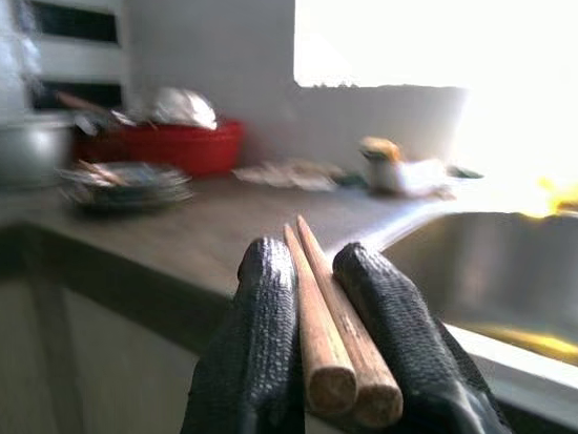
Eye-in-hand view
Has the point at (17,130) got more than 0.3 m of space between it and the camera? Yes
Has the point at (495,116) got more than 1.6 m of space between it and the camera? No
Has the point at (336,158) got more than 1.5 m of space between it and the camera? No
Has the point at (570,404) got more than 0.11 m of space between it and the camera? Yes
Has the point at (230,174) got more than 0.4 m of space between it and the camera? Yes
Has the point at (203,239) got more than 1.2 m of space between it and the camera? No
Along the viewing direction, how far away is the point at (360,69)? 0.907 m
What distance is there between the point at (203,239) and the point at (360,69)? 0.583 m
